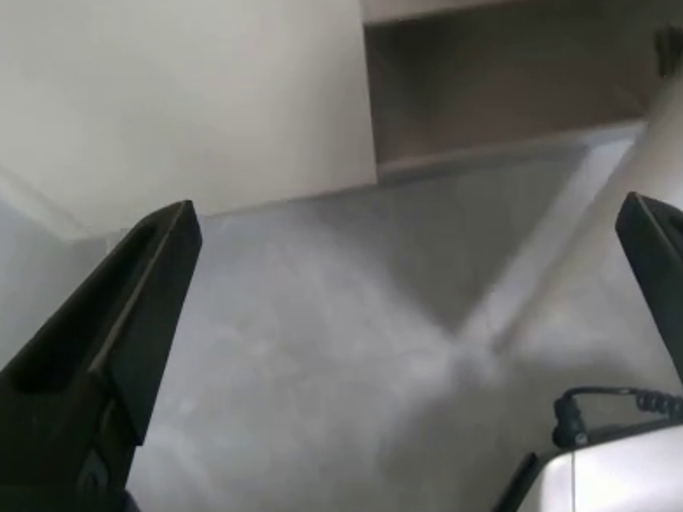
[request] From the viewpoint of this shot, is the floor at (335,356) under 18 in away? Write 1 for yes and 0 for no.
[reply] 0
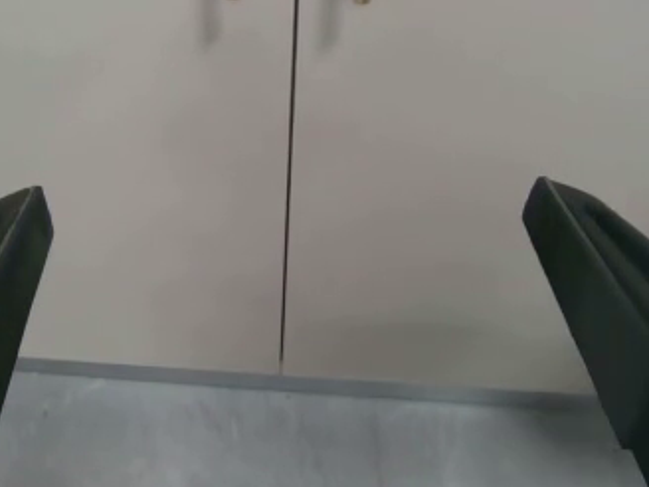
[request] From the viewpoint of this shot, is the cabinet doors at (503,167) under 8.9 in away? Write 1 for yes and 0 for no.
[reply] 0
